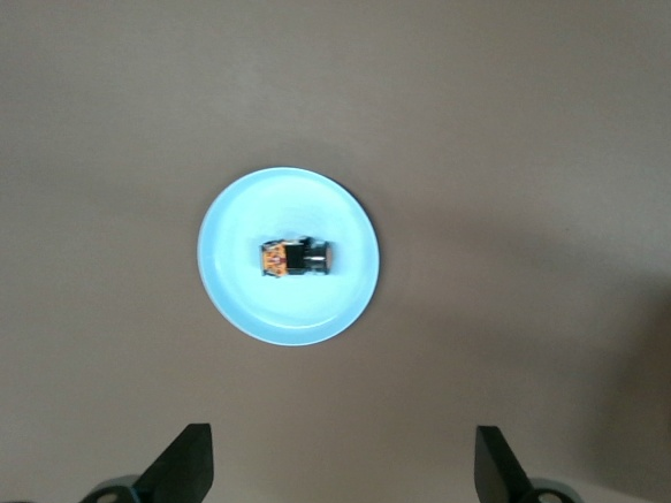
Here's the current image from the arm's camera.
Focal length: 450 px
Does the robot need to move its hand up or down, as its camera sees things, to point at the blue plate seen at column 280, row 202? Answer: The gripper should go up.
how much to nudge the hand left or right for the blue plate Answer: 83 mm left, more or less.
How much does the wrist need to advance for the fingertips to be even with the blue plate? Answer: Around 298 mm to go.
